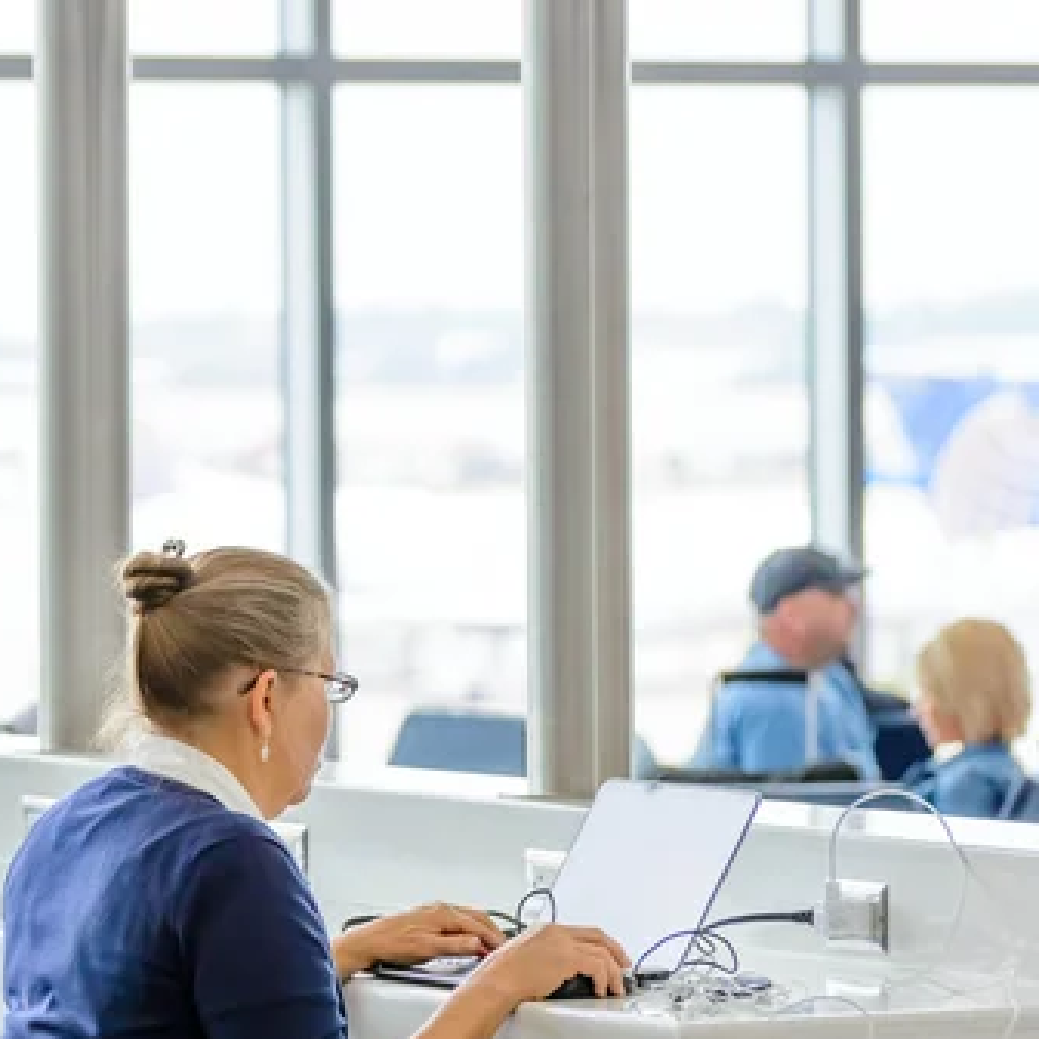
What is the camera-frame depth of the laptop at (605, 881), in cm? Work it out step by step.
Edges: (400, 972), (759, 799)
Real size across the line of sight ≈ 33.4 cm
Size in the image = √((759 − 400)² + (972 − 799)²) = 399 px
Focal length ≈ 5370 px
Distance from the camera = focal length × real size ÷ size in the image = 5370 × 33.4 ÷ 399 = 449.5 cm
